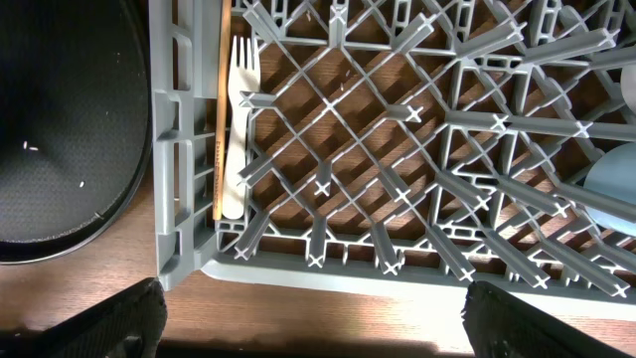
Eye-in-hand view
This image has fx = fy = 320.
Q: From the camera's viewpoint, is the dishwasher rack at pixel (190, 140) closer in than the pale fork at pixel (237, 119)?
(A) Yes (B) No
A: (A)
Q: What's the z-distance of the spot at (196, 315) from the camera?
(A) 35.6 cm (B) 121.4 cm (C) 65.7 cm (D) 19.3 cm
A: (A)
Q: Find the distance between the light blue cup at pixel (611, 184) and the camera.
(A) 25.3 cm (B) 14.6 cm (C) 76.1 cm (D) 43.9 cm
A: (A)
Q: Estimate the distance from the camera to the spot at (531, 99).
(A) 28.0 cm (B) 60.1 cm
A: (A)
